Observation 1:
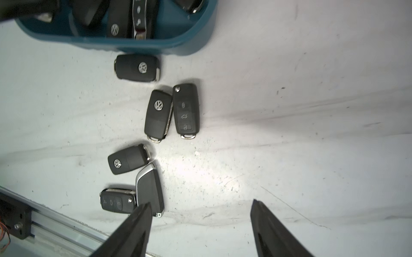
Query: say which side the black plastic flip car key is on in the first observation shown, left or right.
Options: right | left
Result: left
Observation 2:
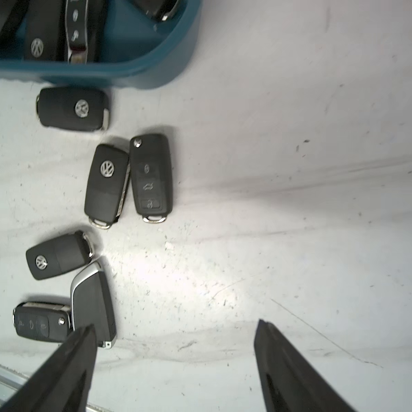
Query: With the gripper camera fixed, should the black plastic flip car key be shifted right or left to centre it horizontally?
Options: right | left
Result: right
